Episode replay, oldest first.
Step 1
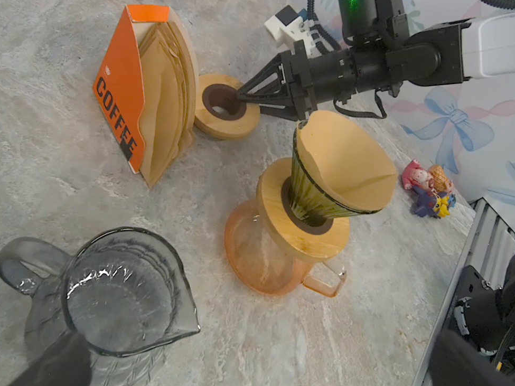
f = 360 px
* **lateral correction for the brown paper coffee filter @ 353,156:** right
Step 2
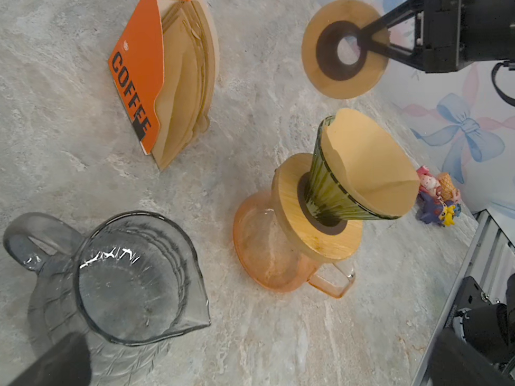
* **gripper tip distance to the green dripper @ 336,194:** 0.187 metres
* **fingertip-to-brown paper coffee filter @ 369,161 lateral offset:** 0.099 metres to the right
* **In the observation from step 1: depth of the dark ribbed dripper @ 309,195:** 0.292 metres
